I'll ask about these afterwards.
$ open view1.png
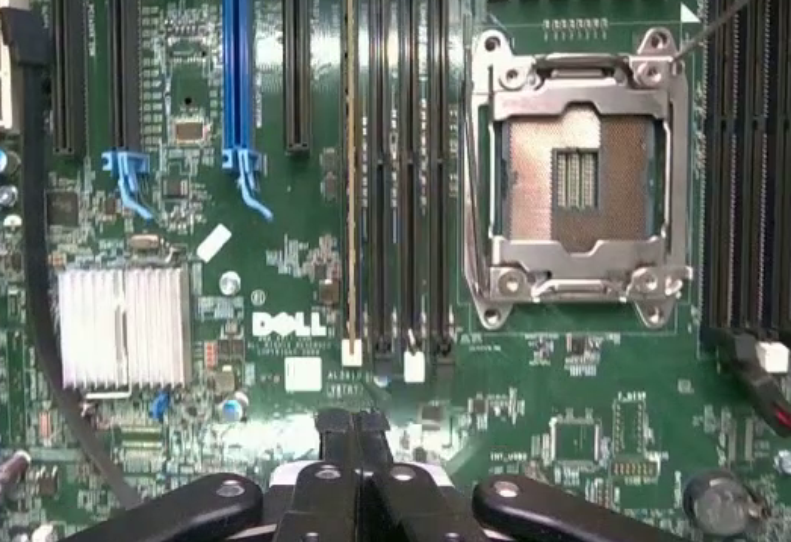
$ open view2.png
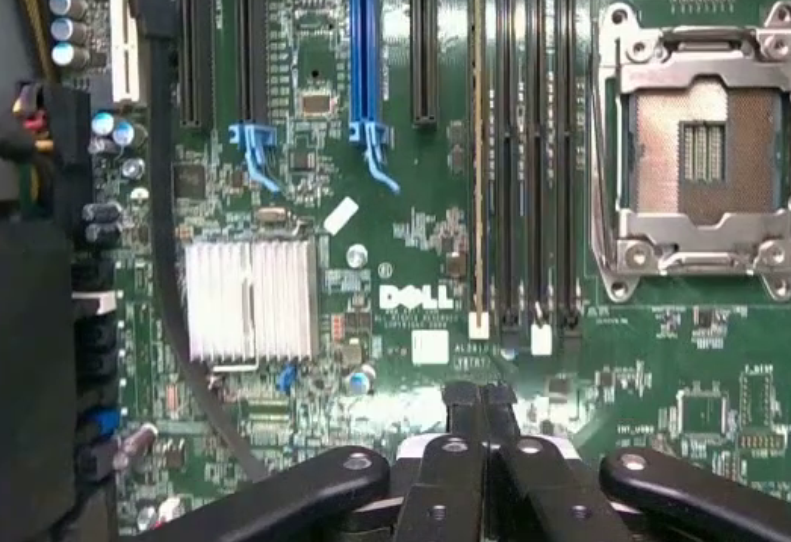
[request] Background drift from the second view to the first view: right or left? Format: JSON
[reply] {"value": "left"}
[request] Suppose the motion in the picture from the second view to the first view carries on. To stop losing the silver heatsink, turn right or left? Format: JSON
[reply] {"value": "left"}
